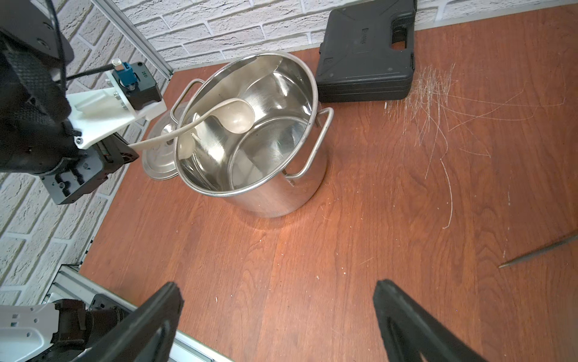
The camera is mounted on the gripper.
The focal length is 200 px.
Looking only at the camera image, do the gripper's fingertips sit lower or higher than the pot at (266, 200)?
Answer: Lower
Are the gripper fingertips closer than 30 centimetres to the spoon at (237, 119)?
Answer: No
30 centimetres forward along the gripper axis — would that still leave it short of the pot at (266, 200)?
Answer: No
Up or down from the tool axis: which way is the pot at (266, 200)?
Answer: Down
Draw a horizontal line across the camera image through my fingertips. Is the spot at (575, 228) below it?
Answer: No
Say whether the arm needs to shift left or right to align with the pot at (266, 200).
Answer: Left
